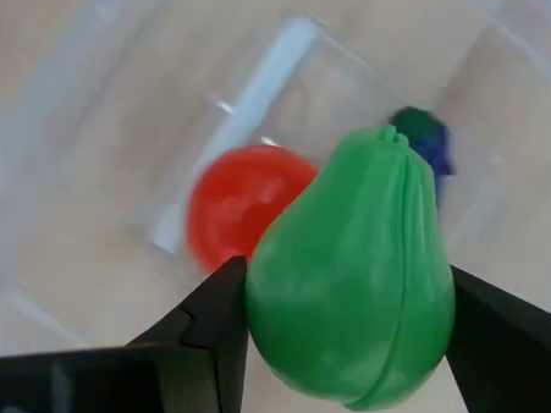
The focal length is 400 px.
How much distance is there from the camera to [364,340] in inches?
2.92

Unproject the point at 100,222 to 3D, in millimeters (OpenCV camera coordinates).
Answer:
(-73, 7, 172)

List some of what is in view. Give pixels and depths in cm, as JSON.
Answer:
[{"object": "light green pear-shaped toy", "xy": [353, 282], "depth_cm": 7.4}]

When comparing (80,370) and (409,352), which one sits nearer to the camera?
(80,370)

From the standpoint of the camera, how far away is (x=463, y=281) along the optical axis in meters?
0.089

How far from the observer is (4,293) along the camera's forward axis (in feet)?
0.572

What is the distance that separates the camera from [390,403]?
81 millimetres

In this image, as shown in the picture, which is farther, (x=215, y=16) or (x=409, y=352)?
(x=215, y=16)

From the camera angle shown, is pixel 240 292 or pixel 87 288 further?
pixel 87 288

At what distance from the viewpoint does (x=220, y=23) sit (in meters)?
0.166

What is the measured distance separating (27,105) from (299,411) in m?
0.175

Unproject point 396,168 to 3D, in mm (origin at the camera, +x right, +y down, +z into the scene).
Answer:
(25, -8, 80)

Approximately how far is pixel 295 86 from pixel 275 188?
2.49 inches

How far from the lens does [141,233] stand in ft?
0.566

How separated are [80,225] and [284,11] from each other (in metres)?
0.123

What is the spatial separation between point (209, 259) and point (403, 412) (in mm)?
124

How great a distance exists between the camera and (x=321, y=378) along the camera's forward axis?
3.06 inches

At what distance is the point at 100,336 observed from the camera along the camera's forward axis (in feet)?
0.577
